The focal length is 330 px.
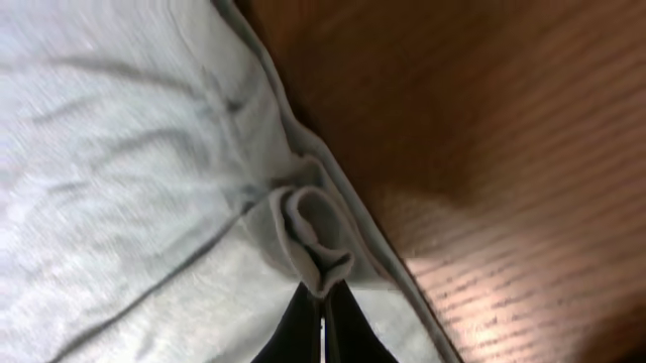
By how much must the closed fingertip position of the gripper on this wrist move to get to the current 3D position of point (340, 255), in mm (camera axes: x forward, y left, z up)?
(13, -7, 10)

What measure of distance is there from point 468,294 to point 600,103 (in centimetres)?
6.5

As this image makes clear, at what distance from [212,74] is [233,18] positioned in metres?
0.02

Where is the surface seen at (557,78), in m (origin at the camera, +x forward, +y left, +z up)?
(0.083, -0.061, 0.026)

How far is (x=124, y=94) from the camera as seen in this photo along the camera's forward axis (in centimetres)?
11.3

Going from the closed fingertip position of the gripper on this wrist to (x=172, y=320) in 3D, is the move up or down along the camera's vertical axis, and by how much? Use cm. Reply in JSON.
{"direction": "down", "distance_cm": 2.4}

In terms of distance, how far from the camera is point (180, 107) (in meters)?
0.11

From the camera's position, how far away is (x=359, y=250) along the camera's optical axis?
107 millimetres

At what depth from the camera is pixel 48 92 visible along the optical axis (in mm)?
120

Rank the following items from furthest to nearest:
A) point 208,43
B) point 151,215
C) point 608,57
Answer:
point 151,215 > point 208,43 > point 608,57

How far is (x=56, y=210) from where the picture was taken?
0.14m

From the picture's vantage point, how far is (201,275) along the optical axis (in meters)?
0.12

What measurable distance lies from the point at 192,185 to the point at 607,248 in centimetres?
13.0

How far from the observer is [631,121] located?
0.268 ft

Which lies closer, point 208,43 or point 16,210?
point 208,43

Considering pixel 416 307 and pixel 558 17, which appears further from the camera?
pixel 416 307

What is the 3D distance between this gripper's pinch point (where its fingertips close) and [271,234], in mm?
29

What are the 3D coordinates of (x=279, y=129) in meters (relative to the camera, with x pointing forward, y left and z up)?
(0.103, 0.013, 0.016)

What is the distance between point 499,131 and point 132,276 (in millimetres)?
146

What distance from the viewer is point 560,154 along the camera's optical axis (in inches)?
3.45

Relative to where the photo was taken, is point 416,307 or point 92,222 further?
point 92,222

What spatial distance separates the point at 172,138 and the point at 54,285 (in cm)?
10.2

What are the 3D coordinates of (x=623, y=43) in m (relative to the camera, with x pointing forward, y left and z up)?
(0.078, -0.072, 0.033)

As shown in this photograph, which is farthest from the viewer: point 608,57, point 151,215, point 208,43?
point 151,215

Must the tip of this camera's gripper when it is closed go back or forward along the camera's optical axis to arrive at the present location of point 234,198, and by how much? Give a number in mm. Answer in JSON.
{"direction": "forward", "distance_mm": 19}

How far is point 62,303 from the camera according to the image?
5.95 inches

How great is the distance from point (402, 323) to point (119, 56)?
13.2 cm
